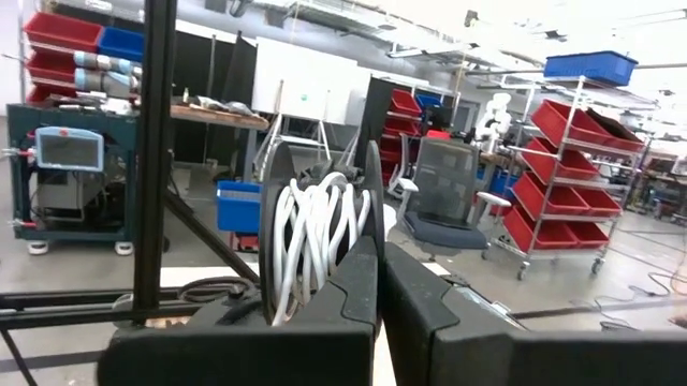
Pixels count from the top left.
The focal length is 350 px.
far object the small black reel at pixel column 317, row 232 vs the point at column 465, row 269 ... The point at column 465, row 269.
